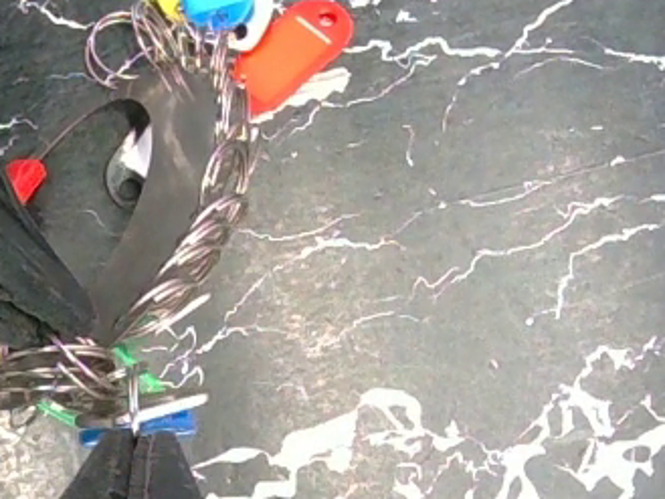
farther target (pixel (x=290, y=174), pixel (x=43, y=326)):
Pixel (x=290, y=174).
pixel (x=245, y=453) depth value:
281 millimeters.
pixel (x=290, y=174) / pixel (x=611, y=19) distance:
115 millimeters.
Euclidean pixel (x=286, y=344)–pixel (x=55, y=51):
119 millimeters.
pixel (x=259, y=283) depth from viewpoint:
284 millimeters.
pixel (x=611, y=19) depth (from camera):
309 millimeters.
